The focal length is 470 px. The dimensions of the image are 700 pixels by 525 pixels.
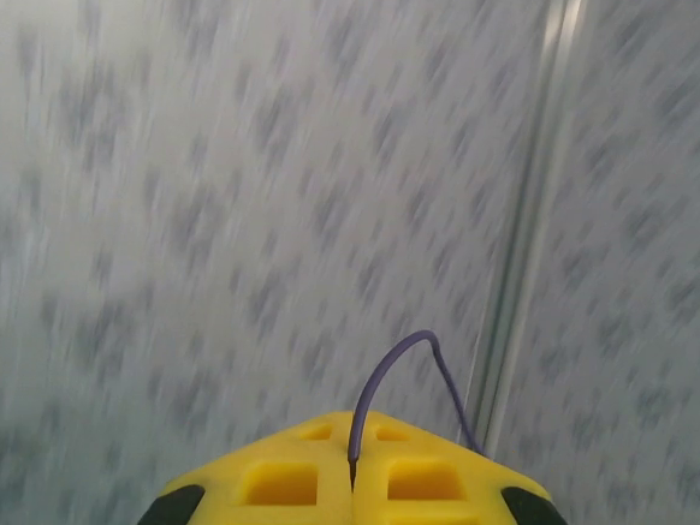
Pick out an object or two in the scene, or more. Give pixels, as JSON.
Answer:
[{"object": "thin purple-dark cable", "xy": [423, 334]}]

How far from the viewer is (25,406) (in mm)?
256

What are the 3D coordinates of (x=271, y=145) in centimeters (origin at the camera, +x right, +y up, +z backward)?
(-5.4, 8.0, -32.3)

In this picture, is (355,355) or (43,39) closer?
(43,39)

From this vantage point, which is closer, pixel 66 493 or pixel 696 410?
pixel 66 493

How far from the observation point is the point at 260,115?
310mm

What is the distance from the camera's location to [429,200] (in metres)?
0.47

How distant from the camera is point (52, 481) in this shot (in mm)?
277

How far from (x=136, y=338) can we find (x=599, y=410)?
53.4 cm

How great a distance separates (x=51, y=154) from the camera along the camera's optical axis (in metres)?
0.23

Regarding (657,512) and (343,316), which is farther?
(657,512)

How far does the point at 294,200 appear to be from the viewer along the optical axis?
0.35 metres

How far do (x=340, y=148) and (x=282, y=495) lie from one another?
1.054ft

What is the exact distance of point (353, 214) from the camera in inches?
15.67

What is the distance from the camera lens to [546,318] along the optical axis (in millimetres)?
602

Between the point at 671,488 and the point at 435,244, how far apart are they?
38.4 cm

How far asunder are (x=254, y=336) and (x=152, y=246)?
0.363 feet

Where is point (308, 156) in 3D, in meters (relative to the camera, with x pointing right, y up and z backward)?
(-0.031, 0.078, -0.349)
